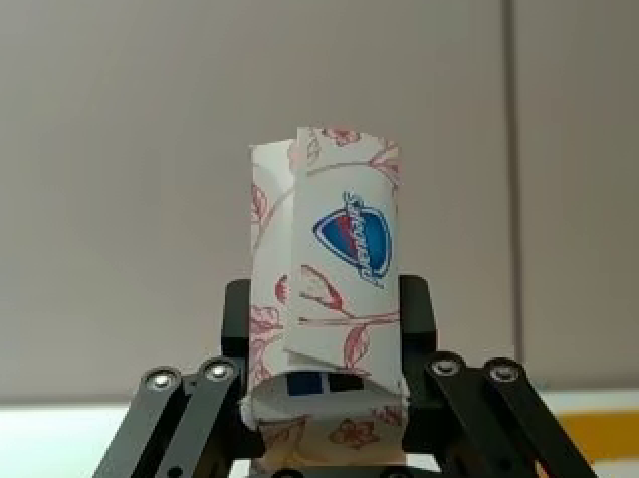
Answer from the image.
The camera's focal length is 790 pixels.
From the lens, the patterned box located at [328, 266] is about 145 mm away.
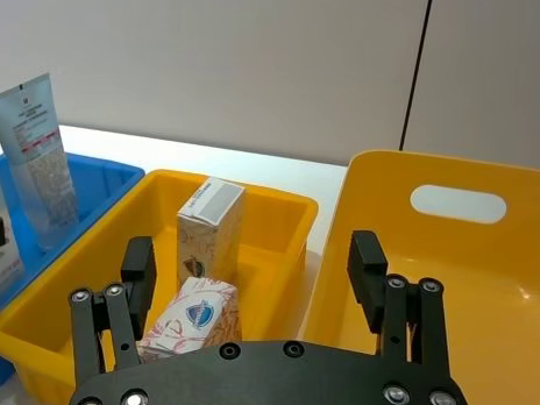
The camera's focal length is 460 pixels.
From the lens, the spot at [460, 149] is about 589 mm away.
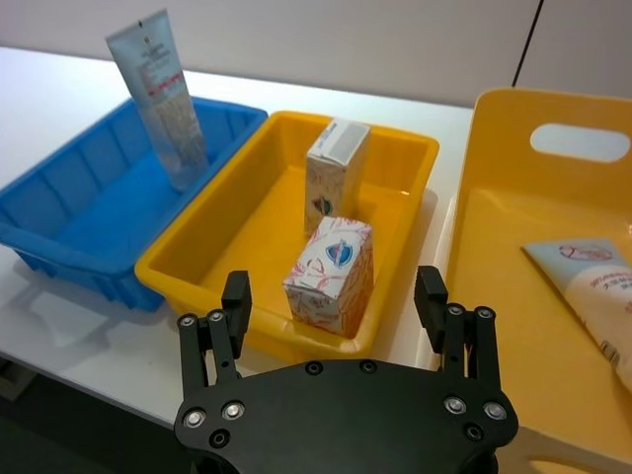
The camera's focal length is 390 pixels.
From the lens, the spot at [548, 295] is about 336 mm away.
